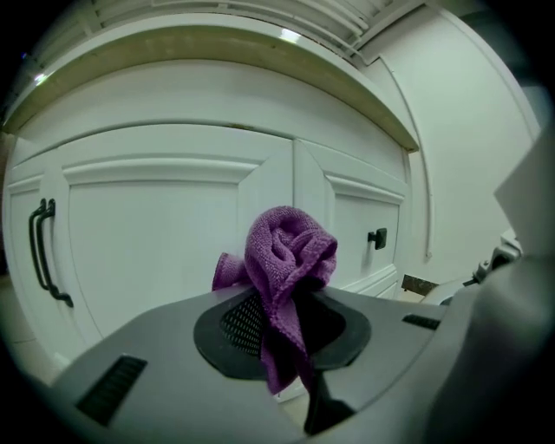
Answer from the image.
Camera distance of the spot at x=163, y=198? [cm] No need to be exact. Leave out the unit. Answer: 8
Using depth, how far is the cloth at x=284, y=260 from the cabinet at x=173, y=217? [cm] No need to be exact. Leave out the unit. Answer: 9
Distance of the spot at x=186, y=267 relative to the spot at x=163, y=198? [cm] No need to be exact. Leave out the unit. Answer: 6
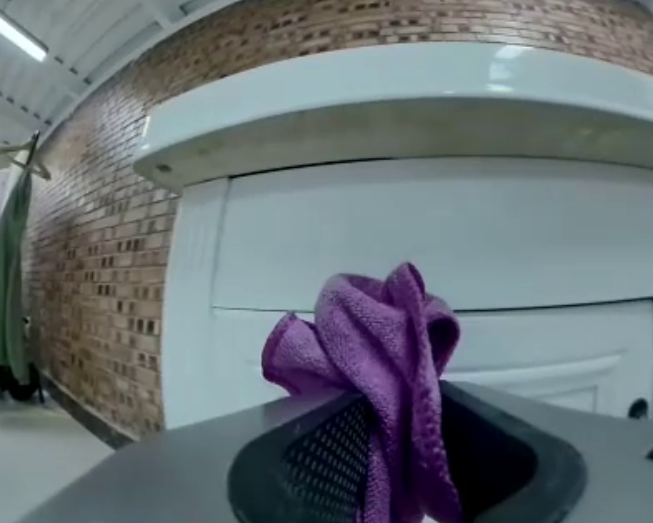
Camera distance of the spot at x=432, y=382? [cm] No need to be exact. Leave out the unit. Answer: 8
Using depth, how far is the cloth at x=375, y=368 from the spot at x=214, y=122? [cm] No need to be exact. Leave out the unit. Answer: 15
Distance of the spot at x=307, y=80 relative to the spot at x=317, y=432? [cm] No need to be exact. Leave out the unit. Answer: 15
